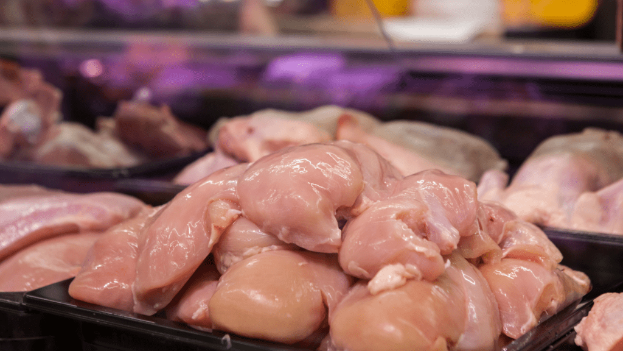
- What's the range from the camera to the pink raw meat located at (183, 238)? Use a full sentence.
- The estimated depth of the pink raw meat located at (183, 238) from the camera is 656 millimeters.
